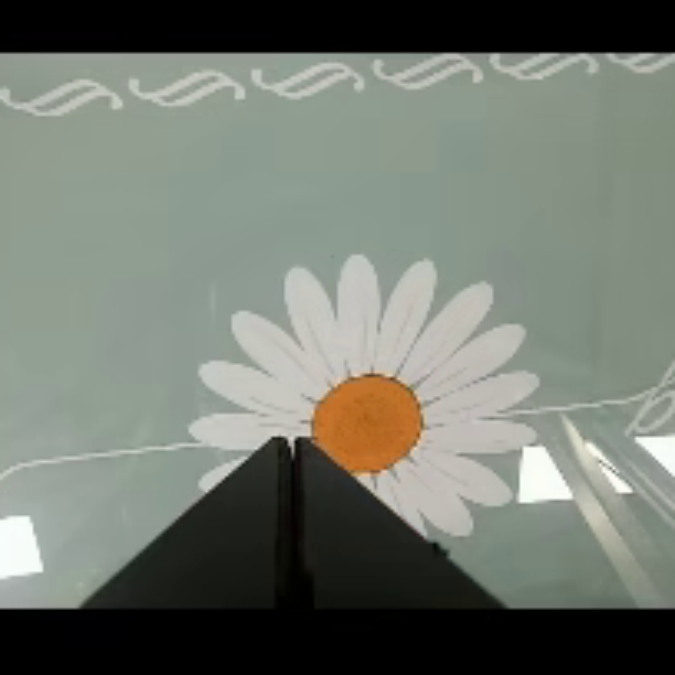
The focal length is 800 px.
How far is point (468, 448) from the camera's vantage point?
0.28m

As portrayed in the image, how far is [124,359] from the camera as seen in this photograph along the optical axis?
250 mm

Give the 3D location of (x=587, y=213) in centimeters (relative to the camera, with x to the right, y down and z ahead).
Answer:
(8.0, -4.0, 25.8)

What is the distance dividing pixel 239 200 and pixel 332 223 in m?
0.03

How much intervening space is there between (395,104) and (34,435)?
15.4 cm

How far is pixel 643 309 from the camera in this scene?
27.3 cm

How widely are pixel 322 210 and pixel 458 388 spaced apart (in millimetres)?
78

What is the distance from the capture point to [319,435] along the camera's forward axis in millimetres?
270

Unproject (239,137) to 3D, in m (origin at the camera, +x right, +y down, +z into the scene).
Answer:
(-0.029, -0.059, 0.233)

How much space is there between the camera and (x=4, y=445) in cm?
25.4

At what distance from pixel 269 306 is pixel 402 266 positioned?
44mm

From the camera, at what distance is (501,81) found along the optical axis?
23.9 cm

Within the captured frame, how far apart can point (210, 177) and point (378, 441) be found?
4.18 inches

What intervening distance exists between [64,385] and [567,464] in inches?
6.98

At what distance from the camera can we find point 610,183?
0.26m

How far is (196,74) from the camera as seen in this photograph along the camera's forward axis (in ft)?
0.74

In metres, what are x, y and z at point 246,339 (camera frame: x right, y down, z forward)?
(-0.029, 0.001, 0.255)

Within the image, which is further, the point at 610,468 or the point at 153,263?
the point at 610,468

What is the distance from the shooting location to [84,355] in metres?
0.25
